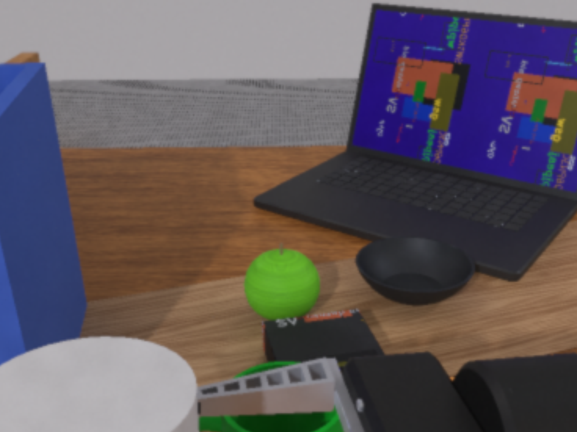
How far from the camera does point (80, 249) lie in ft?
2.424

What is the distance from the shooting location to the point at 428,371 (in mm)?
296

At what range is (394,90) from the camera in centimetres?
94.4

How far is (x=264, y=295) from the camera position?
57.2 cm

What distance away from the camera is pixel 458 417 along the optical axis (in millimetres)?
265

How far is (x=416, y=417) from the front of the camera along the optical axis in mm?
265

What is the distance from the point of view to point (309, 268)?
0.585m

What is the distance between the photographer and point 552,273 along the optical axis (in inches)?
26.72

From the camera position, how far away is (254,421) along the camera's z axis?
0.418m
